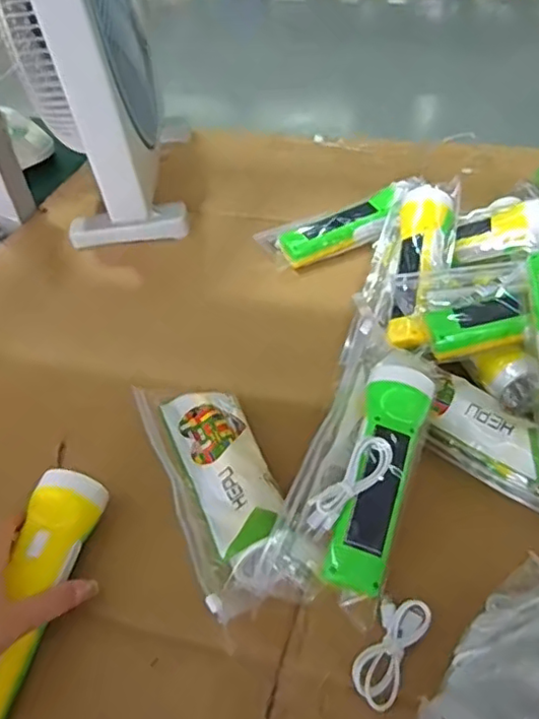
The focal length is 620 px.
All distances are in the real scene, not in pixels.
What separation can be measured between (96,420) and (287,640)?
27.8cm

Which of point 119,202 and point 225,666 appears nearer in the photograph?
point 225,666

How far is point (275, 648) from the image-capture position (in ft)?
1.38

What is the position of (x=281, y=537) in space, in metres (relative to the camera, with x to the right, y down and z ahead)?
(0.009, 0.121, 0.421)

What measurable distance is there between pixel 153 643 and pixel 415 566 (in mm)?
192

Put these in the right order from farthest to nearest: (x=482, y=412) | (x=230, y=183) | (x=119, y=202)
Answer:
1. (x=230, y=183)
2. (x=119, y=202)
3. (x=482, y=412)

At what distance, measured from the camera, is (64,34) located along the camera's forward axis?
617mm

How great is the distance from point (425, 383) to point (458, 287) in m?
0.13

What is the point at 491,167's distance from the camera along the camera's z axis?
80.5 centimetres

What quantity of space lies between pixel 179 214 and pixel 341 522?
0.49m

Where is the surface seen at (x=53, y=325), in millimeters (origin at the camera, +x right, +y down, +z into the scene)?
(-235, -38, 696)

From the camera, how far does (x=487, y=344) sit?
0.53 m

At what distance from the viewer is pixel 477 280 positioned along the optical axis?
0.57 meters

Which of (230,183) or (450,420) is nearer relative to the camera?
(450,420)

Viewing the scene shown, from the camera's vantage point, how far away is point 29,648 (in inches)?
16.51

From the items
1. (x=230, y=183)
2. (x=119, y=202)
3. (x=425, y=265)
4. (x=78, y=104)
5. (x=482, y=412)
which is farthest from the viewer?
(x=230, y=183)

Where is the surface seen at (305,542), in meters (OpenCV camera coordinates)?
(0.026, 0.125, 0.424)

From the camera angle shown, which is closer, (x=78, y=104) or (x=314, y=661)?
(x=314, y=661)

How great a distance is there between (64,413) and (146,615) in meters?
0.23

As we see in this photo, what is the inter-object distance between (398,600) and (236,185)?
0.62 m

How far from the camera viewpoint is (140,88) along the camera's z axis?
0.77 metres

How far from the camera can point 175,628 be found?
43.8cm

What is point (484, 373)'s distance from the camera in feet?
1.73
